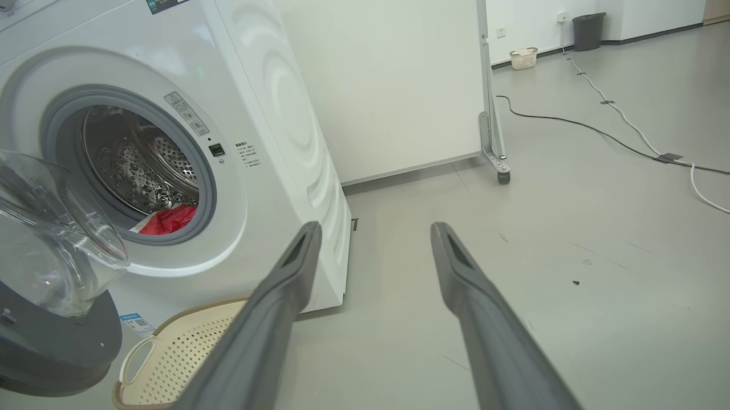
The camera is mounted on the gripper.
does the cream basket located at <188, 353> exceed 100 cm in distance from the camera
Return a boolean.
False
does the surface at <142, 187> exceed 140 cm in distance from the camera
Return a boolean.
False
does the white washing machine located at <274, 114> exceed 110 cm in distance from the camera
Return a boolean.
False
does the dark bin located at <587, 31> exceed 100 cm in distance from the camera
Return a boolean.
True
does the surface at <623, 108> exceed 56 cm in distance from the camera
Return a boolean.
True
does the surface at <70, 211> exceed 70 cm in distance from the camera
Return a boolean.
False
